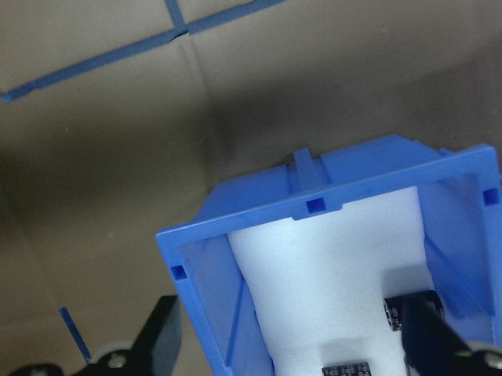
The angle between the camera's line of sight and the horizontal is 73 deg.
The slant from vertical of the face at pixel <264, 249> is 85 deg.
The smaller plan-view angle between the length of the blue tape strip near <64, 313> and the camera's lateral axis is 71 deg.
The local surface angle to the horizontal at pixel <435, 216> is 89 deg.
